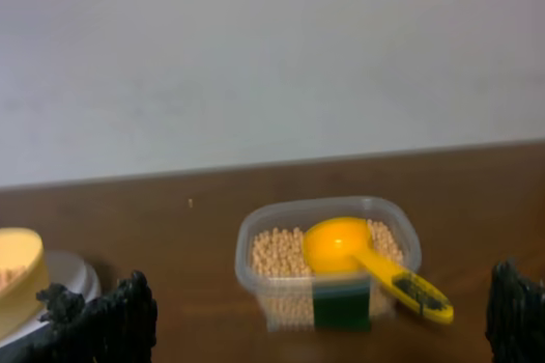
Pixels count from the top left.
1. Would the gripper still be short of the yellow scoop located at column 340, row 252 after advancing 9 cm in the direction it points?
Yes.
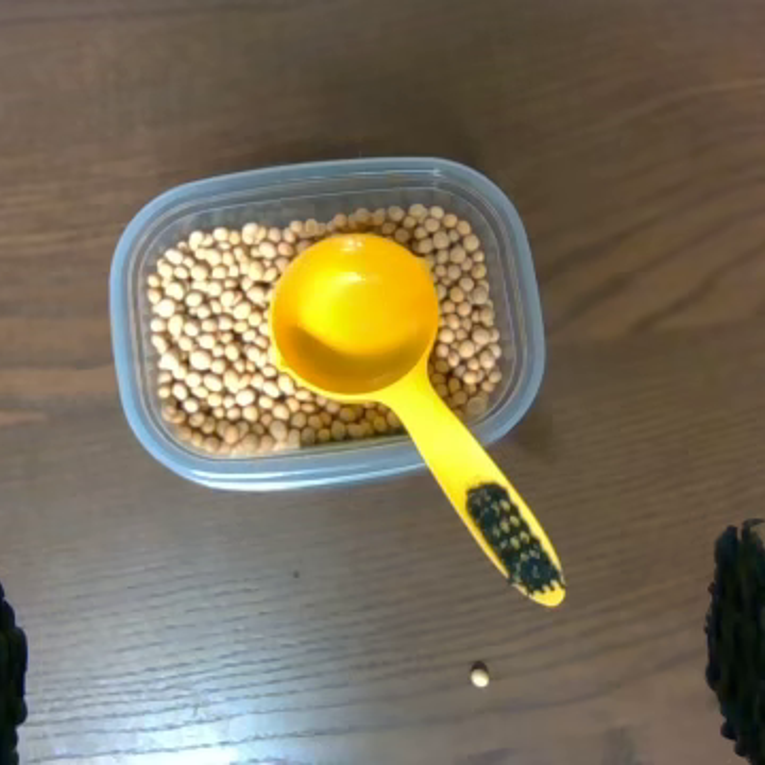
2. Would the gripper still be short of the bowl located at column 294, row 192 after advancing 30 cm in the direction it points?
No.
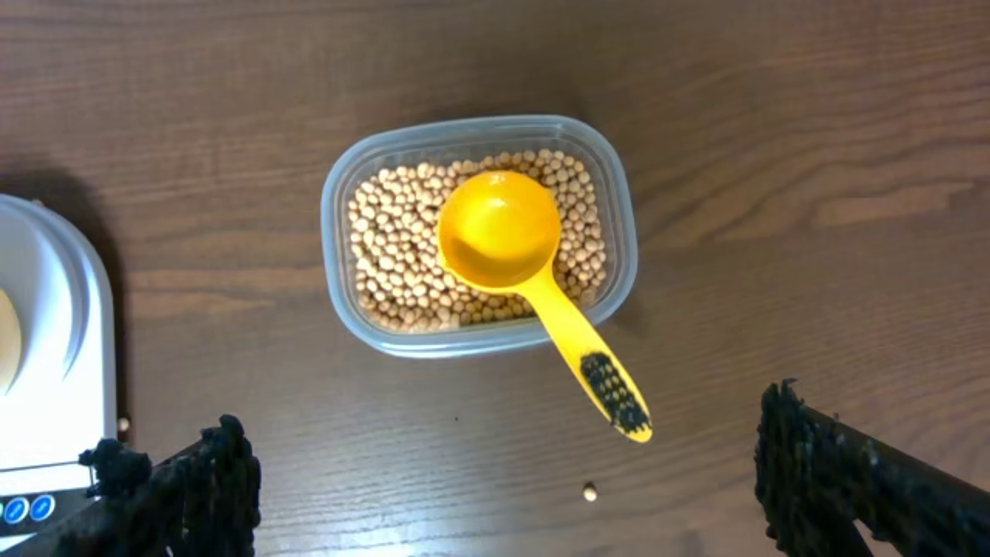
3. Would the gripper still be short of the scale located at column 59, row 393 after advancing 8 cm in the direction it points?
Yes.
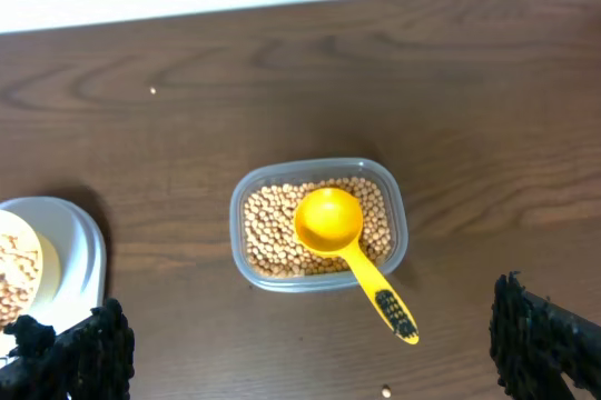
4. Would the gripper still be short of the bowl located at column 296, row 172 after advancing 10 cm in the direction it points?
Yes.
